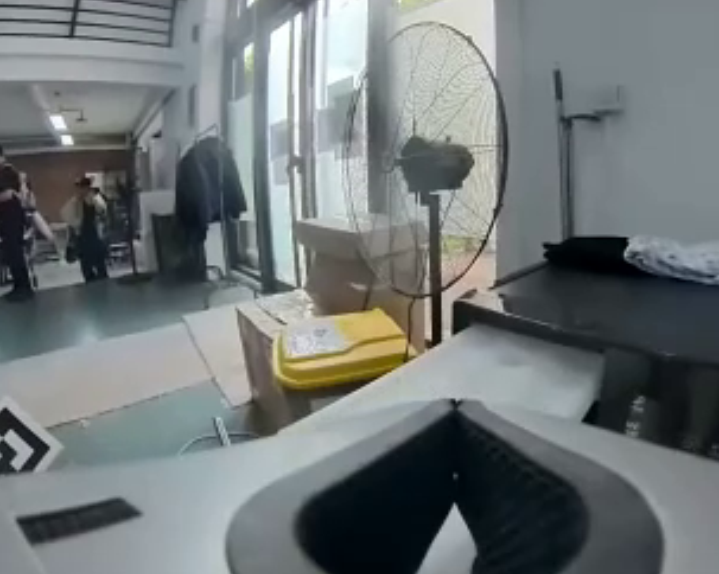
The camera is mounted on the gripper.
### Check whether the distance from the camera to the drawer located at (516, 378) is below 0.8 m.
Yes.

### Which of the point at (240, 373) and the point at (145, 254) is at the front, depth-wise?
The point at (240, 373).

### Compute the depth of the point at (245, 74) in camera coordinates. Give it in m. Roughly is fine.
3.4 m.

### Distance, the point at (245, 74) to the drawer located at (516, 378)? Give it in m. Roughly is fine.
4.1 m.

### How far into the scene is the point at (288, 10), counting from the camera? Give it in m. Roughly is fine.
2.5 m.

### Tell me which of the point at (155, 328) and the point at (651, 413) is more distant from the lens.
The point at (155, 328).

